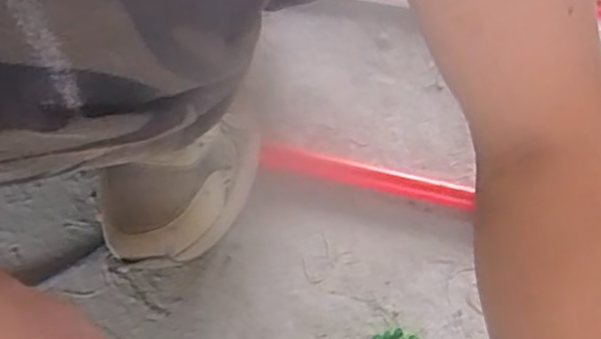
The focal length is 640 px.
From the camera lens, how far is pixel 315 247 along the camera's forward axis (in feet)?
1.67

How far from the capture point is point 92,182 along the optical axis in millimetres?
554

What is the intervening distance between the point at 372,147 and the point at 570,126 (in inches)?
10.88

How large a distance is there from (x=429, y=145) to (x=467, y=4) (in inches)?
12.93

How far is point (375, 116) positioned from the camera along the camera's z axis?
0.59 m

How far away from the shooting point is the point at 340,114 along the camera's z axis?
0.60 metres

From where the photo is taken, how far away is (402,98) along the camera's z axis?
604 mm

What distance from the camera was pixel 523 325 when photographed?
1.075 ft

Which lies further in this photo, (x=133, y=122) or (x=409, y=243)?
(x=409, y=243)

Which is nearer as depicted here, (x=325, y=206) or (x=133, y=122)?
(x=133, y=122)

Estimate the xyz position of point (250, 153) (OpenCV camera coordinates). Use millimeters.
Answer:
(-40, -13, 527)

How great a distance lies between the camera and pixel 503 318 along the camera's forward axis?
0.35 meters

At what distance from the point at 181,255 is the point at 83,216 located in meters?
0.11

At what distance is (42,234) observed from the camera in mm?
530

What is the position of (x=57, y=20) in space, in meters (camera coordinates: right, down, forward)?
(-0.050, -0.031, 0.135)

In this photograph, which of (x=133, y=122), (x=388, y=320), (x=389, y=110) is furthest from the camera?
(x=389, y=110)

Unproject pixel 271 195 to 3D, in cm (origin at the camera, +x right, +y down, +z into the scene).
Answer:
(-2.3, 2.2, 54.0)

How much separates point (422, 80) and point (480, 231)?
27.7cm

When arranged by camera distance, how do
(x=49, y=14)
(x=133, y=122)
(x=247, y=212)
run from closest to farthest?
(x=49, y=14) → (x=133, y=122) → (x=247, y=212)

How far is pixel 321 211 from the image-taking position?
52.9 cm

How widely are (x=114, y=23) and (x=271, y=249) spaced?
1.240ft

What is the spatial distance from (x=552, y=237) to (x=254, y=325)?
241 millimetres

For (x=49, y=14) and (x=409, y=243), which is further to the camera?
(x=409, y=243)
